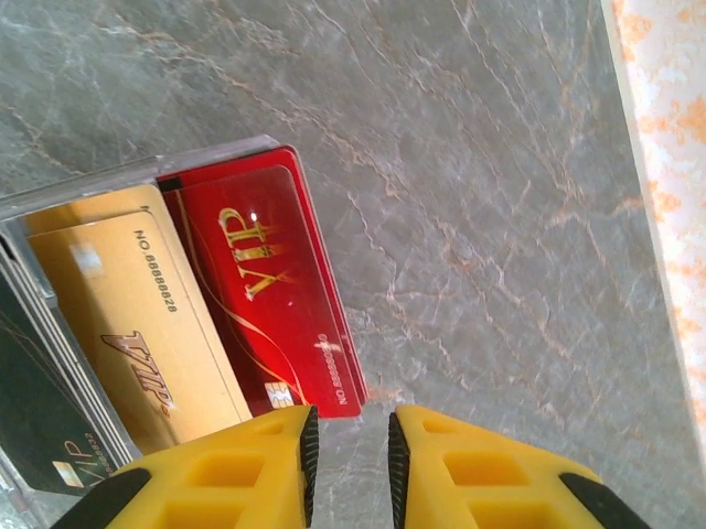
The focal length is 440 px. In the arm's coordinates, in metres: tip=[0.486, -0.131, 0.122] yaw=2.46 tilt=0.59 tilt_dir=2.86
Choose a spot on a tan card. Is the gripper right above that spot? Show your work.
Tan card: pixel (138, 320)
Where the gripper would land: (268, 343)
Error right in the image ≈ -0.035 m
Error up in the image ≈ 0.011 m
Image right, in the arm's axes = (cos(yaw), sin(yaw)) = (cos(2.46), sin(2.46)) = (-0.777, 0.630)
Image up, in the arm's axes = (-sin(yaw), cos(yaw)) = (-0.630, -0.777)
Move = error right * image right + error up * image up = -0.035 * (-0.777, 0.630) + 0.011 * (-0.630, -0.777) = (0.020, -0.031) m
Goal = tip + move = (0.486, -0.131) + (0.020, -0.031) = (0.506, -0.162) m
Distance to move = sqrt(0.020^2 + (-0.031)^2) = 0.037 m
Lined up (within 0.02 m)? 0.037 >= 0.02, so no
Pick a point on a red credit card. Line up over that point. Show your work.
Red credit card: pixel (259, 287)
Where the gripper would land: (268, 343)
Error right in the image ≈ -0.002 m
Error up in the image ≈ 0.019 m
Image right, in the arm's axes = (cos(yaw), sin(yaw)) = (cos(2.46), sin(2.46)) = (-0.777, 0.630)
Image up, in the arm's axes = (-sin(yaw), cos(yaw)) = (-0.630, -0.777)
Move = error right * image right + error up * image up = -0.002 * (-0.777, 0.630) + 0.019 * (-0.630, -0.777) = (-0.010, -0.016) m
Goal = tip + move = (0.486, -0.131) + (-0.010, -0.016) = (0.476, -0.147) m
Distance to move = sqrt((-0.010)^2 + (-0.016)^2) = 0.019 m
Already lined up (within 0.02 m)? 0.019 < 0.02, so yes
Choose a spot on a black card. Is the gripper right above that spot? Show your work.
Black card: pixel (33, 419)
Where the gripper would land: (268, 343)
Error right in the image ≈ -0.066 m
Error up in the image ≈ -0.017 m
Image right, in the arm's axes = (cos(yaw), sin(yaw)) = (cos(2.46), sin(2.46)) = (-0.777, 0.630)
Image up, in the arm's axes = (-sin(yaw), cos(yaw)) = (-0.630, -0.777)
Move = error right * image right + error up * image up = -0.066 * (-0.777, 0.630) + (-0.017) * (-0.630, -0.777) = (0.062, -0.028) m
Goal = tip + move = (0.486, -0.131) + (0.062, -0.028) = (0.548, -0.159) m
Distance to move = sqrt(0.062^2 + (-0.028)^2) = 0.068 m
Lined up (within 0.02 m)? 0.068 >= 0.02, so no
